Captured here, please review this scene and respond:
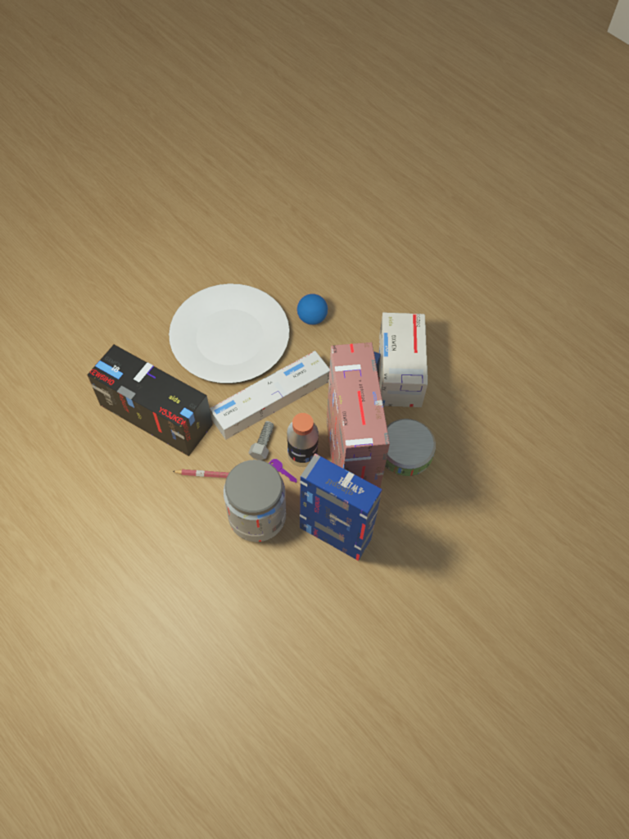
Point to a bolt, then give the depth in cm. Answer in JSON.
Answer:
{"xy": [261, 443], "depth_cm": 125.1}

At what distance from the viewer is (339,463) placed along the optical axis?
3.719 ft

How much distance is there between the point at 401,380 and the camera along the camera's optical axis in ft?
4.093

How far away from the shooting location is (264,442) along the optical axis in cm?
125.3

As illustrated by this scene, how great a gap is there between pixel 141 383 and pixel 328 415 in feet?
0.929

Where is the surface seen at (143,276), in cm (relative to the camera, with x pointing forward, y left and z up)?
(142.4, 29.7, 24.9)

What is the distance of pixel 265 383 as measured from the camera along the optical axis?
128.4 centimetres

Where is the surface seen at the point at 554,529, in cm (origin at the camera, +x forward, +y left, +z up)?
(121.2, -35.6, -16.3)

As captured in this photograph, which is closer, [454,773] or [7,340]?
[454,773]

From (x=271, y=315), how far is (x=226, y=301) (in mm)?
84

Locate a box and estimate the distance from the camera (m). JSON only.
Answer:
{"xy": [337, 506], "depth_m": 1.059}

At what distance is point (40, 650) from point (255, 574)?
30.8cm

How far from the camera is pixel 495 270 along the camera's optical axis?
4.737 feet

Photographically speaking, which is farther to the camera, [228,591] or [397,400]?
[397,400]

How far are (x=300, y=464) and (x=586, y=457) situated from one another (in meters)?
0.445

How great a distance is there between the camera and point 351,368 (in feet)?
3.558

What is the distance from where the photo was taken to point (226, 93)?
5.411 ft

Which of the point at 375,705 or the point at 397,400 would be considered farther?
the point at 397,400

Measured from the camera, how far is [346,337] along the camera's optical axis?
4.495 feet
